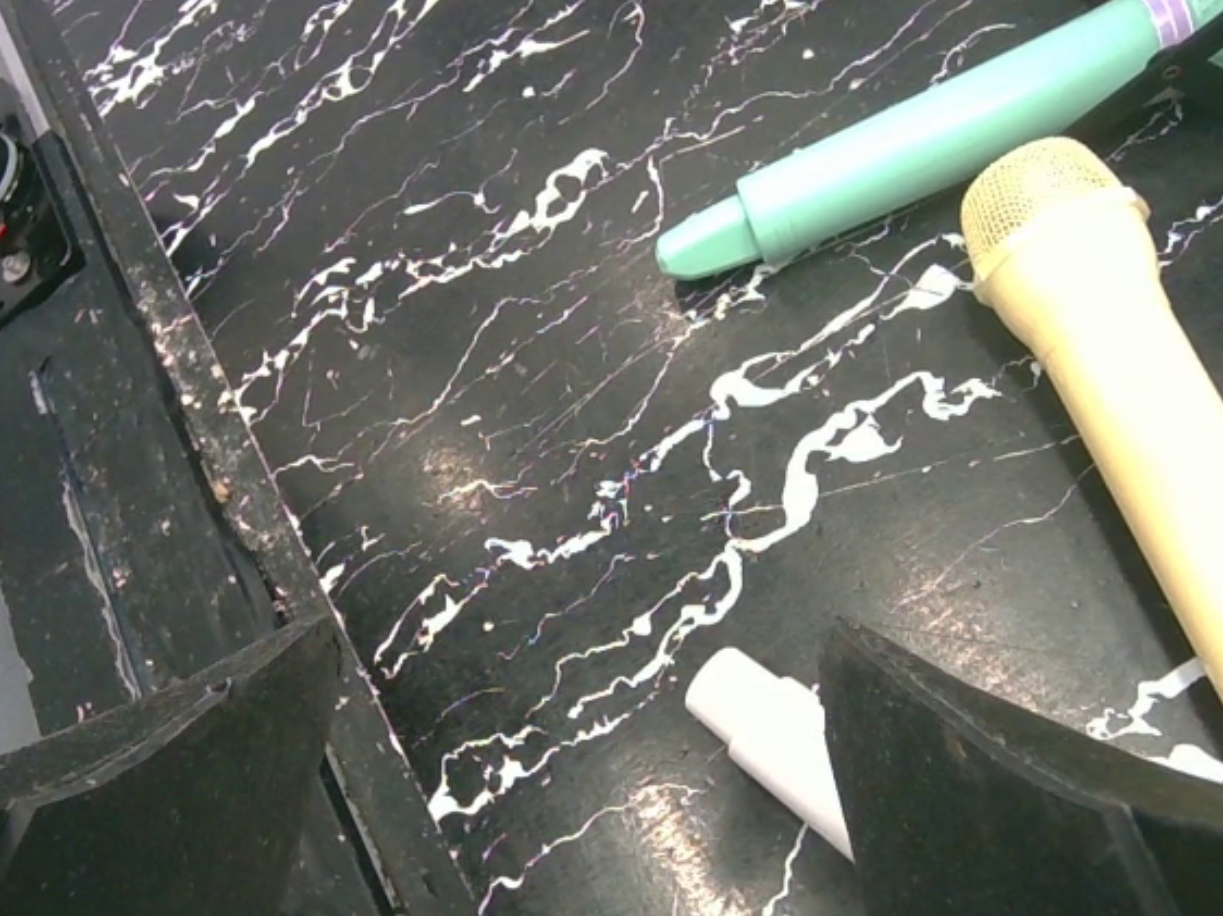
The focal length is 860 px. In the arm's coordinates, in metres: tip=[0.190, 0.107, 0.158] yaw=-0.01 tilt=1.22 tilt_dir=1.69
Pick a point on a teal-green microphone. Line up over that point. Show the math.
Teal-green microphone: at (930, 144)
Where the gripper would land: (714, 718)
Offset right in the picture ≈ 0.084 m
Offset up in the picture ≈ 0.182 m
Picture right, in the arm's axes = (cos(yaw), sin(yaw)) = (cos(-0.01), sin(-0.01)) = (1.000, -0.010)
Picture up, in the arm's axes = (-sin(yaw), cos(yaw)) = (0.010, 1.000)
Move = offset right · picture right + offset up · picture up = 0.084 · (1.000, -0.010) + 0.182 · (0.010, 1.000) = (0.086, 0.181) m
Goal = tip + move = (0.190, 0.107) + (0.086, 0.181) = (0.276, 0.288) m
Distance to move = √(0.086² + 0.181²) = 0.200 m
Lined up before the move (within 0.02 m)? 0.200 ≥ 0.02, so no
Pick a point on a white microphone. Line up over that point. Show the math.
White microphone: at (767, 725)
Where the gripper would land: (714, 718)
Offset right in the picture ≈ 0.016 m
Offset up in the picture ≈ -0.003 m
Picture right, in the arm's axes = (cos(yaw), sin(yaw)) = (cos(-0.01), sin(-0.01)) = (1.000, -0.010)
Picture up, in the arm's axes = (-sin(yaw), cos(yaw)) = (0.010, 1.000)
Move = offset right · picture right + offset up · picture up = 0.016 · (1.000, -0.010) + (-0.003) · (0.010, 1.000) = (0.016, -0.003) m
Goal = tip + move = (0.190, 0.107) + (0.016, -0.003) = (0.206, 0.104) m
Distance to move = √(0.016² + (-0.003)²) = 0.016 m
Lined up before the move (within 0.02 m)? 0.016 < 0.02, so yes
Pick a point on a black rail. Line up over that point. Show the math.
Black rail: at (122, 540)
Where the gripper would land: (714, 718)
Offset right in the picture ≈ -0.285 m
Offset up in the picture ≈ 0.096 m
Picture right, in the arm's axes = (cos(yaw), sin(yaw)) = (cos(-0.01), sin(-0.01)) = (1.000, -0.010)
Picture up, in the arm's axes = (-sin(yaw), cos(yaw)) = (0.010, 1.000)
Move = offset right · picture right + offset up · picture up = -0.285 · (1.000, -0.010) + 0.096 · (0.010, 1.000) = (-0.284, 0.099) m
Goal = tip + move = (0.190, 0.107) + (-0.284, 0.099) = (-0.094, 0.206) m
Distance to move = √((-0.284)² + 0.099²) = 0.301 m
Lined up before the move (within 0.02 m)? 0.301 ≥ 0.02, so no
